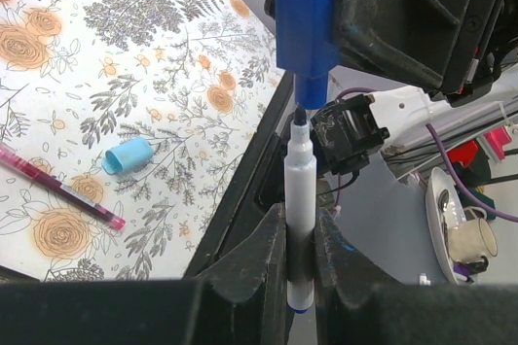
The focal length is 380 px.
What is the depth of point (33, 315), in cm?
3.2
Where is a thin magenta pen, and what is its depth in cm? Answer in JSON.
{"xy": [83, 205], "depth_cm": 31.3}
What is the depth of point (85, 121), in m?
0.347
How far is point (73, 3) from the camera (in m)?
0.388
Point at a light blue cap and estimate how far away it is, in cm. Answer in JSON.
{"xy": [132, 154], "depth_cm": 35.1}
